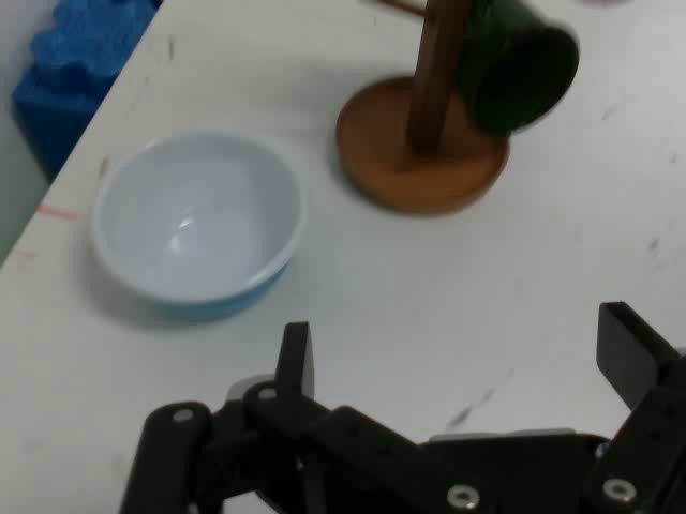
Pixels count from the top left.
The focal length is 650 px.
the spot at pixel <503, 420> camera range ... 437 mm.
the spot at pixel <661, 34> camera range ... 669 mm.
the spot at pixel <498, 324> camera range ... 476 mm.
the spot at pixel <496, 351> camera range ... 464 mm.
